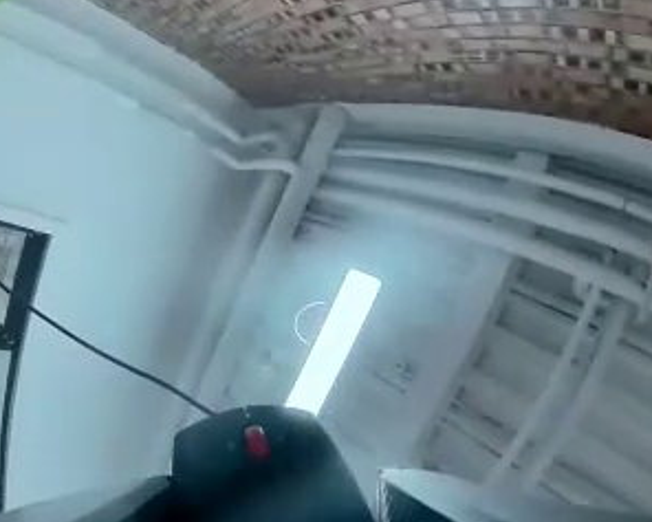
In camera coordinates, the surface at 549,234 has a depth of 142 cm.
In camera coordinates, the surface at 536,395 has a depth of 145 cm.
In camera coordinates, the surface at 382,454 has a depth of 151 cm.
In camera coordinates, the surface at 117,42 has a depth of 164 cm.
